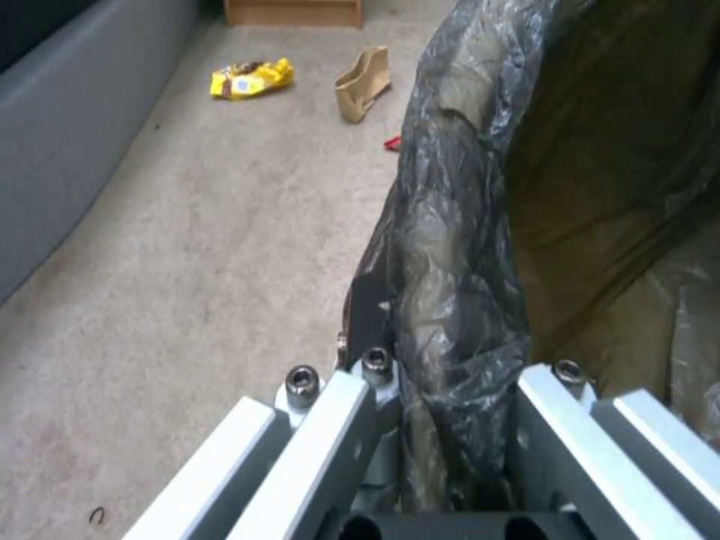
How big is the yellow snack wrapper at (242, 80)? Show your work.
Actual size: about 18.6 cm
Endpoints: (211, 84), (293, 74)
Size in the image = sqrt((293 - 211)^2 + (84 - 74)^2) = 83 px
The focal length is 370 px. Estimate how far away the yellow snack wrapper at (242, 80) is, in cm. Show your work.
Depth = focal length * actual size / size in the image = 370 * 18.6 / 83 = 82.9 cm
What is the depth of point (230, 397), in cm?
44.5
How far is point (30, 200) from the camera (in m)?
0.542
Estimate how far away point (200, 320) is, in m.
0.511
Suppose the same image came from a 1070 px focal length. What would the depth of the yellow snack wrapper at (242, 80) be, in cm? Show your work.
Depth = focal length * actual size / size in the image = 1070 * 18.6 / 83 = 239.8 cm
